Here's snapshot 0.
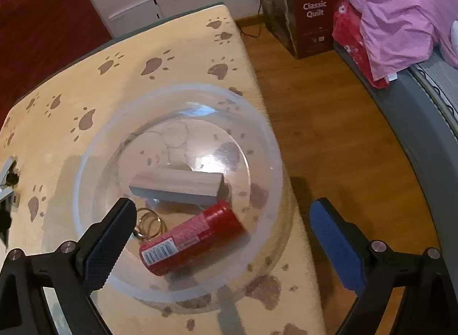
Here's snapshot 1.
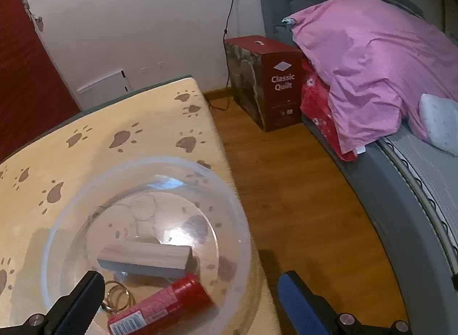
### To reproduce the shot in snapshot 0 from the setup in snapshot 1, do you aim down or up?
Down.

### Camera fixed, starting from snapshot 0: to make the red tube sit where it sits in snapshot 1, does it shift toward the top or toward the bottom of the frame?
Toward the bottom.

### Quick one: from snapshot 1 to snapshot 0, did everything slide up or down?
Up.

